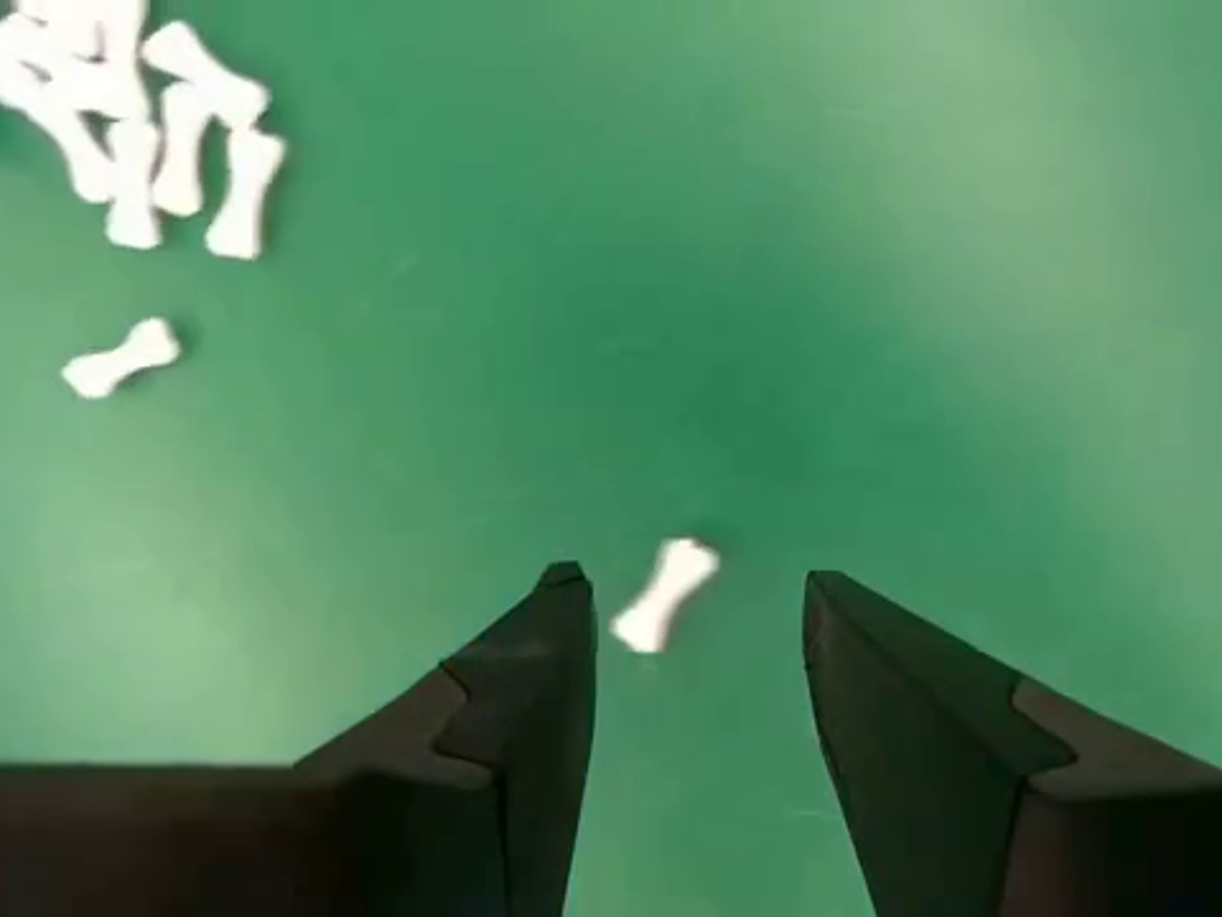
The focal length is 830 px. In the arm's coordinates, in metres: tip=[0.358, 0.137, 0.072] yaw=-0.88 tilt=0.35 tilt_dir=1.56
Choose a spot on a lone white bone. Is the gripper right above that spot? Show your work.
Lone white bone: at (668, 594)
Going straight down, the gripper lands at: (764, 505)
Gap right in the image ~ -0.019 m
Gap up in the image ~ -0.020 m
Image right, in the arm's axes = (cos(yaw), sin(yaw)) = (cos(-0.88), sin(-0.88)) = (0.637, -0.771)
Image up, in the arm's axes = (-sin(yaw), cos(yaw)) = (0.771, 0.637)
Move = gap right * image right + gap up * image up = -0.019 * (0.637, -0.771) + (-0.020) * (0.771, 0.637) = (-0.028, 0.002) m
New position = tip + move = (0.358, 0.137) + (-0.028, 0.002) = (0.330, 0.139) m
Distance to move = sqrt((-0.028)**2 + 0.002**2) = 0.028 m
Lined up (within 0.02 m)? 0.028 >= 0.02, so no
